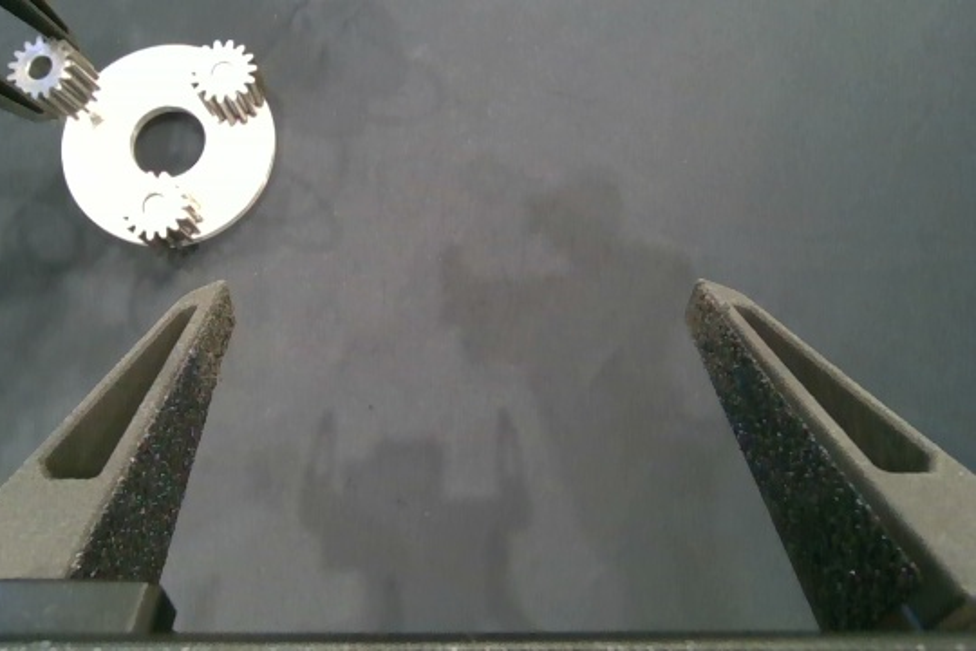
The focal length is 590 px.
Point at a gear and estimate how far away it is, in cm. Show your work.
Pixel: (226, 82)
Edge pixels: (216, 42), (236, 121)
Apparent span = sqrt((236 - 216)^2 + (121 - 42)^2) = 81 px
Real span ≈ 4.9 cm
Depth = focal length * real span / apparent span = 590 * 4.9 / 81 = 35.7 cm
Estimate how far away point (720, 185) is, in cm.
37.8
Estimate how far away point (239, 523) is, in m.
0.35
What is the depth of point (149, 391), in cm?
9.2
